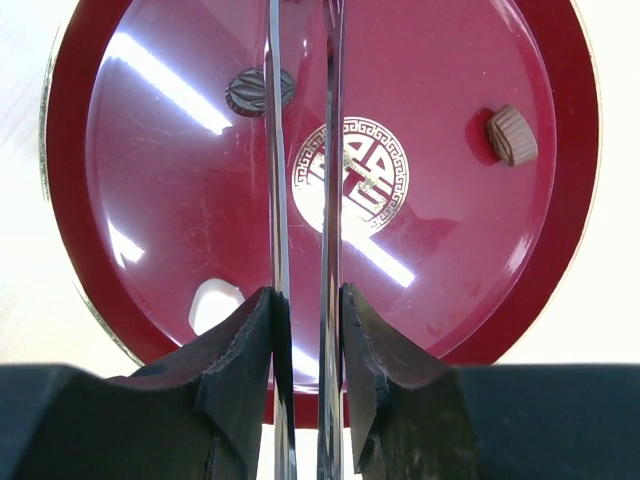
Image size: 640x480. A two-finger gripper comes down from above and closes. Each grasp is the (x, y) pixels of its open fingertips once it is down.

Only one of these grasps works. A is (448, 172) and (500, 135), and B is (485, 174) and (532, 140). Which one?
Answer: B

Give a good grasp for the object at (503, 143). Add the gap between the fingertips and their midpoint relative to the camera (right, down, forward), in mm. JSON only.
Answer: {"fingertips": [[475, 77], [528, 190]], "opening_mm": 80, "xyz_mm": [110, -64, 237]}

